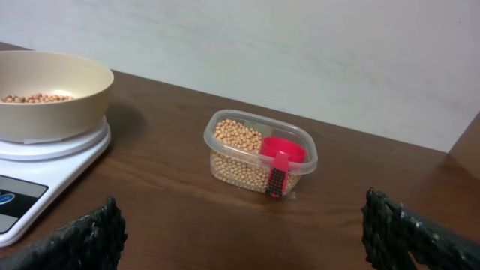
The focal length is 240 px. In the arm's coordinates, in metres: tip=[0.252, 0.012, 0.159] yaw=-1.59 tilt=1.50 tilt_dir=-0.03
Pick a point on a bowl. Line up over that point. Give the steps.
Bowl: at (50, 73)
Where the gripper would land: below the picture
Error right in the picture ≈ -0.269 m
Error up in the picture ≈ 0.285 m
Picture right, in the arm's axes = (cos(yaw), sin(yaw)) = (cos(-1.59), sin(-1.59)) = (-0.019, -1.000)
Picture up, in the arm's axes = (-sin(yaw), cos(yaw)) = (1.000, -0.019)
Move = error right × picture right + error up × picture up = -0.269 × (-0.019, -1.000) + 0.285 × (1.000, -0.019) = (0.290, 0.264) m
Target = tip + move = (0.252, 0.012) + (0.290, 0.264) = (0.542, 0.276) m
Distance to move = √(0.290² + 0.264²) = 0.392 m
Lined up before the move (within 0.02 m)? 0.392 ≥ 0.02, so no
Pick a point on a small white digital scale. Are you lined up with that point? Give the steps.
Small white digital scale: at (40, 166)
Where the gripper would land: below the picture
Error right in the picture ≈ -0.204 m
Error up in the picture ≈ 0.157 m
Picture right, in the arm's axes = (cos(yaw), sin(yaw)) = (cos(-1.59), sin(-1.59)) = (-0.019, -1.000)
Picture up, in the arm's axes = (-sin(yaw), cos(yaw)) = (1.000, -0.019)
Move = error right × picture right + error up × picture up = -0.204 × (-0.019, -1.000) + 0.157 × (1.000, -0.019) = (0.161, 0.201) m
Target = tip + move = (0.252, 0.012) + (0.161, 0.201) = (0.413, 0.213) m
Distance to move = √(0.161² + 0.201²) = 0.258 m
Lined up (within 0.02 m)? 0.258 ≥ 0.02, so no
